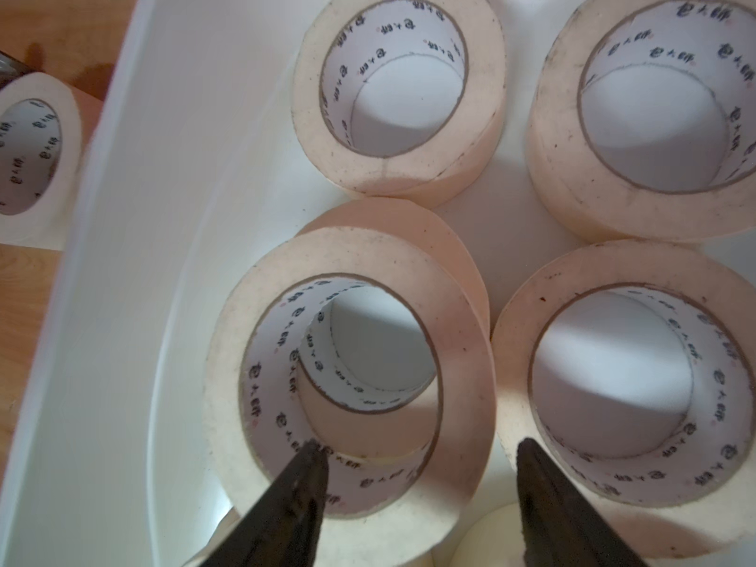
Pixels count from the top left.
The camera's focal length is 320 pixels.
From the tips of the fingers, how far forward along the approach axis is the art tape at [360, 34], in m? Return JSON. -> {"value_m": 0.160}
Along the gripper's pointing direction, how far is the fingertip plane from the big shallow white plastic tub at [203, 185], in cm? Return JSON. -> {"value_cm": 12.1}
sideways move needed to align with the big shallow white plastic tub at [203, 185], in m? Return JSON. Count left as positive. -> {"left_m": 0.125}
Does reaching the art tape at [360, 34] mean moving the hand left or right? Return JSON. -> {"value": "left"}
